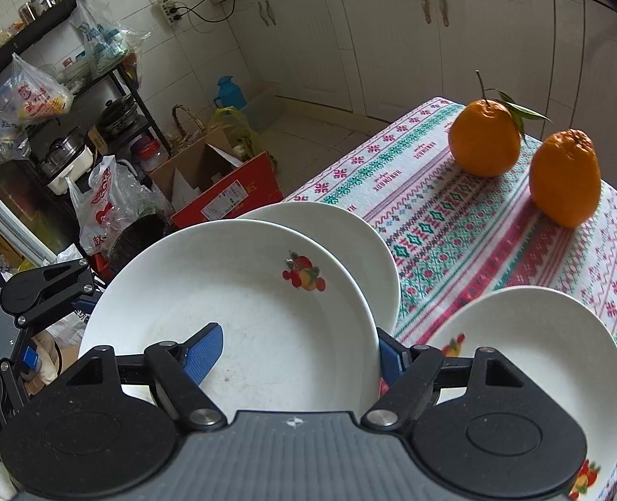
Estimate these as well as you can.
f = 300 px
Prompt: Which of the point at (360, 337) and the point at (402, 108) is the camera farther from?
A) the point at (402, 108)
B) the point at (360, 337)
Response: A

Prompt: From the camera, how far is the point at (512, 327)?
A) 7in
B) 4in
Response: A

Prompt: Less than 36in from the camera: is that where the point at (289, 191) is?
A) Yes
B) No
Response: B

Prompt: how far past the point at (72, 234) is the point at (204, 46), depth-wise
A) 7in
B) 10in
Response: B

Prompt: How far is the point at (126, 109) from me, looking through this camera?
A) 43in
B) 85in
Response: A

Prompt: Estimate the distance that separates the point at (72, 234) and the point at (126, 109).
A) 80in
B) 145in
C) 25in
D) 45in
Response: C

